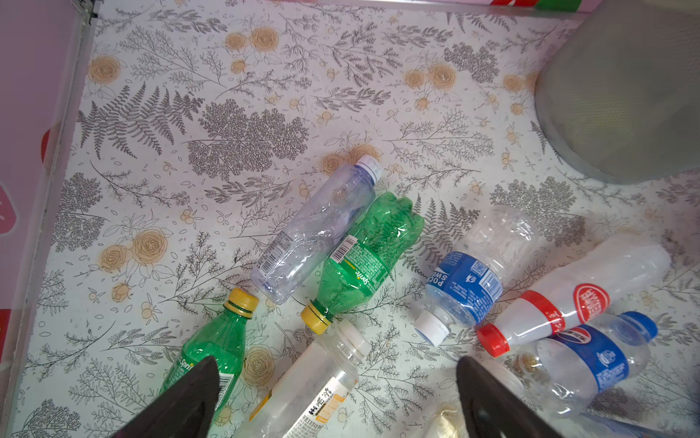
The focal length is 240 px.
> For the red cap at (489, 335) to come late in a sideways sweep across the picture, which side should the sweep start on, right or left?
left
> Which of the white cap at (431, 329) or the green Sprite bottle at (365, 256) has the larger y coordinate if y increases upward in the image?
the green Sprite bottle
> Starting at the green Sprite bottle at (365, 256) in the picture, which horizontal direction leads toward the red cap at (489, 335), right or left?
right
